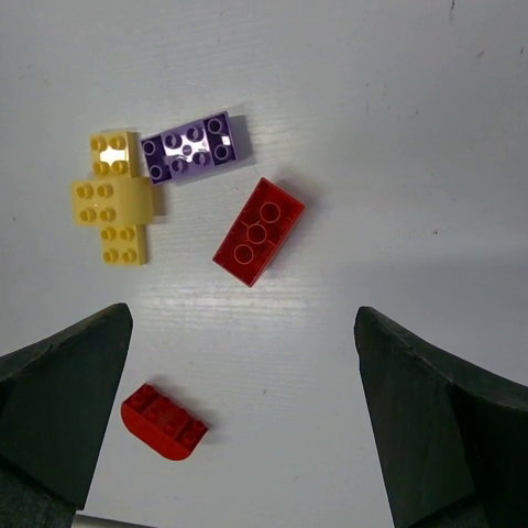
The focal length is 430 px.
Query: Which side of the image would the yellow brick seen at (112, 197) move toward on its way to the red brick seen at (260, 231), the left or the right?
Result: right
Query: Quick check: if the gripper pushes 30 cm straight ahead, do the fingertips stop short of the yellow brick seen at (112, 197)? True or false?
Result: False
